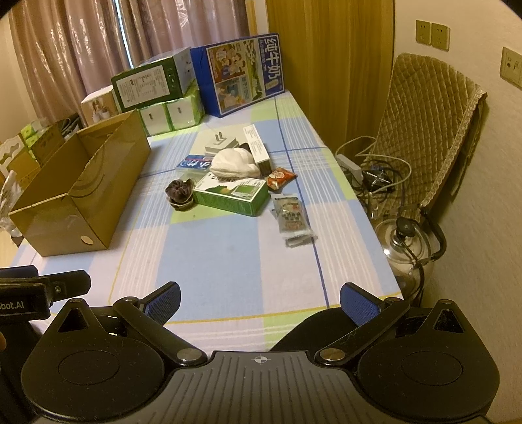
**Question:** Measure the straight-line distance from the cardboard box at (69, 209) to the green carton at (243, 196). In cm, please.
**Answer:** 28.1 centimeters

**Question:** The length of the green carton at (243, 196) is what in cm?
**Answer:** 12.3 centimeters

